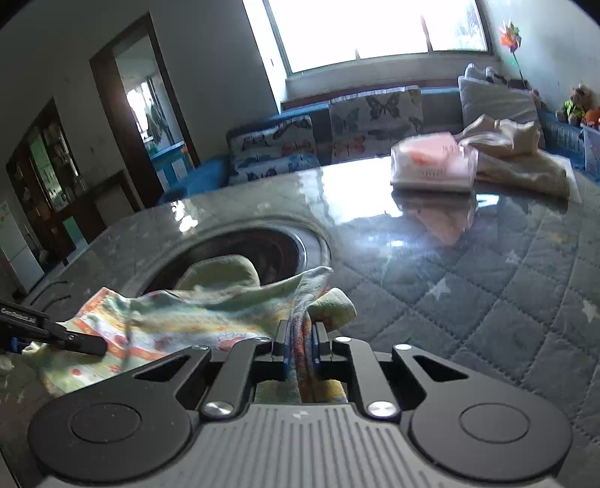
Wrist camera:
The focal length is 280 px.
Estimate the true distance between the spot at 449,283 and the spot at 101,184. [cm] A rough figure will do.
312 cm
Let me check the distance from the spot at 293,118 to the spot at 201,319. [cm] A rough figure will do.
179 cm
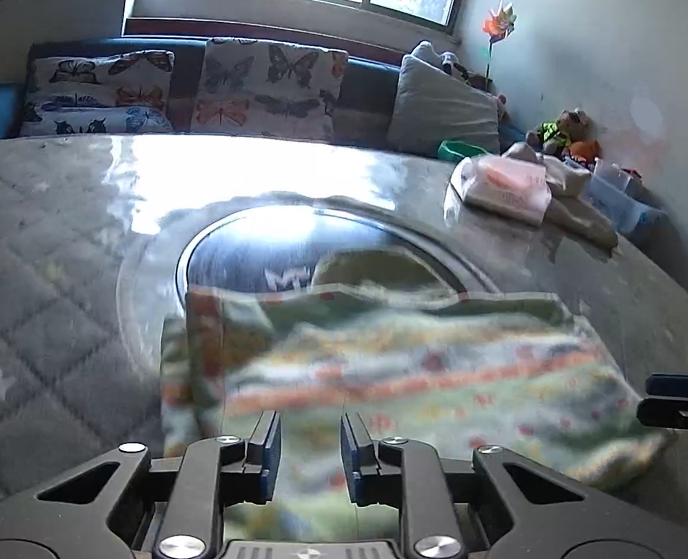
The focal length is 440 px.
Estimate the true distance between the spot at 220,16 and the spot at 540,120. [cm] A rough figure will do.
186 cm
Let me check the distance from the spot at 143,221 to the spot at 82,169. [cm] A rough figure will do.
15 cm
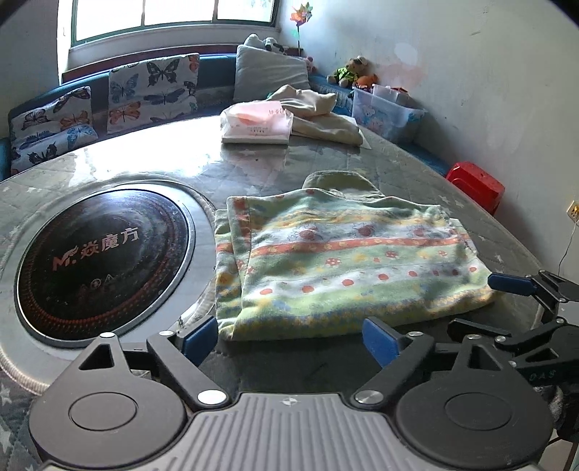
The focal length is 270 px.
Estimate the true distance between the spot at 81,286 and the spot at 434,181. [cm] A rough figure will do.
58 cm
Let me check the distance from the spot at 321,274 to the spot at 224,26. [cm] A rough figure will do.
280 cm
